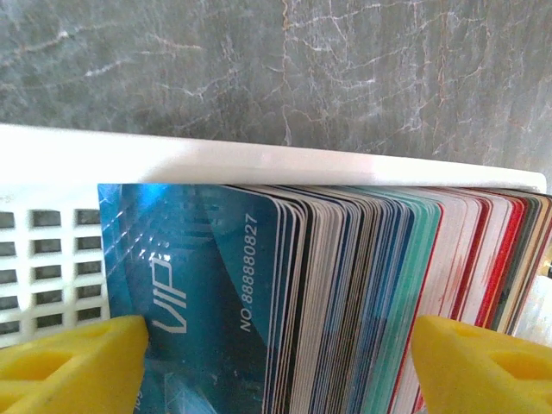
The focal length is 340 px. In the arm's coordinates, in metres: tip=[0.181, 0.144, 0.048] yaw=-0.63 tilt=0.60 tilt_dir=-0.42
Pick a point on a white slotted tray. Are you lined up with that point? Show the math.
White slotted tray: at (259, 159)
Where the gripper would land if lowered straight down: (280, 331)
Error right in the image ~ -0.009 m
Error up in the image ~ 0.049 m
Image right, in the arm's axes = (cos(yaw), sin(yaw)) = (cos(-0.63), sin(-0.63)) = (0.808, -0.589)
Image up, in the arm's axes = (-sin(yaw), cos(yaw)) = (0.589, 0.808)
Move = error right * image right + error up * image up = -0.009 * (0.808, -0.589) + 0.049 * (0.589, 0.808) = (0.022, 0.045) m
Goal = tip + move = (0.181, 0.144) + (0.022, 0.045) = (0.203, 0.189) m
Distance to move = sqrt(0.022**2 + 0.045**2) = 0.050 m
Lined up (within 0.02 m)? 0.050 >= 0.02, so no
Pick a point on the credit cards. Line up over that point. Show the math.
Credit cards: at (285, 285)
Where the gripper would land if lowered straight down: (280, 331)
Error right in the image ~ -0.009 m
Error up in the image ~ 0.026 m
Image right, in the arm's axes = (cos(yaw), sin(yaw)) = (cos(-0.63), sin(-0.63)) = (0.808, -0.589)
Image up, in the arm's axes = (-sin(yaw), cos(yaw)) = (0.589, 0.808)
Move = error right * image right + error up * image up = -0.009 * (0.808, -0.589) + 0.026 * (0.589, 0.808) = (0.008, 0.026) m
Goal = tip + move = (0.181, 0.144) + (0.008, 0.026) = (0.189, 0.170) m
Distance to move = sqrt(0.008**2 + 0.026**2) = 0.027 m
Lined up to begin with (within 0.02 m)? 0.027 >= 0.02, so no
